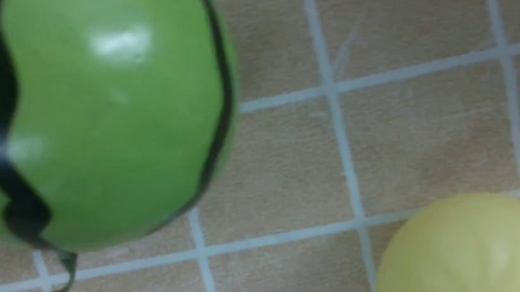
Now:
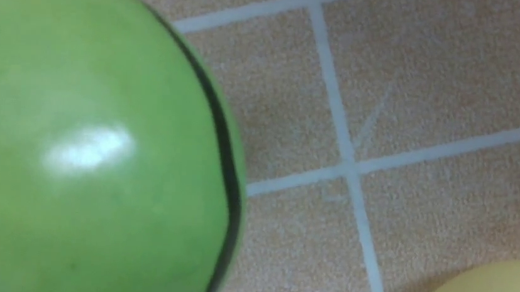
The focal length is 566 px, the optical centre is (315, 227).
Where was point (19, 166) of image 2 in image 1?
[77, 31]
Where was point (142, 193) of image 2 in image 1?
[159, 62]
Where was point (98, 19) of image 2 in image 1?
out of view
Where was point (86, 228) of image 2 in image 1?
[121, 81]
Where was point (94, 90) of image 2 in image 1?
out of view
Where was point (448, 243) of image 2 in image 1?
[411, 153]
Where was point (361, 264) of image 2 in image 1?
[340, 170]
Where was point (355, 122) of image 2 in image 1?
[334, 51]
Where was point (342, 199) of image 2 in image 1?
[324, 116]
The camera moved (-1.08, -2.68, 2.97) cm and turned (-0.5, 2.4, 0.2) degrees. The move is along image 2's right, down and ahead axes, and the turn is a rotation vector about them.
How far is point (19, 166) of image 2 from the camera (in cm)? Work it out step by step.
Match in image 1: (77, 31)
Lens distortion: small
With the camera's turn undone = (77, 31) rotated by (0.5, -2.4, -0.2) degrees = (47, 23)
Disparity in y = 23 - 166 = -143 px
Pixels from centre = 23 - 227 = -204 px
Depth = (focal length * move down - pixels from centre * move ahead) / disparity = (566 * (-2.68) - (-204) * 2.97) / (-143) = (-1516.88 - (-605.88)) / (-143) = -911 / (-143) = 6.4 cm
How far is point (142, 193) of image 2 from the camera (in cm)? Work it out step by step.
Match in image 1: (159, 62)
Lens distortion: small
With the camera's turn undone = (159, 62) rotated by (0.5, -2.4, -0.2) degrees = (132, 55)
Disparity in y = 55 - 193 = -138 px
Pixels from centre = 55 - 227 = -172 px
Depth = (focal length * move down - pixels from centre * move ahead) / disparity = (566 * (-2.68) - (-172) * 2.97) / (-138) = (-1516.88 - (-510.84)) / (-138) = -1006.04 / (-138) = 7.3 cm
